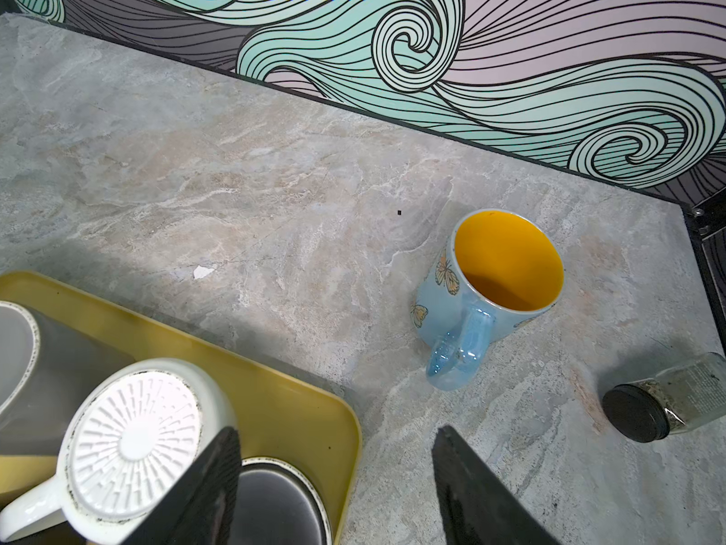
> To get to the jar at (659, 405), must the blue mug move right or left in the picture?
right
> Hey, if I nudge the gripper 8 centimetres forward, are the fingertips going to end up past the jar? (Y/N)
N
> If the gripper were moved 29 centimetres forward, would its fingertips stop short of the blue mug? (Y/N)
N
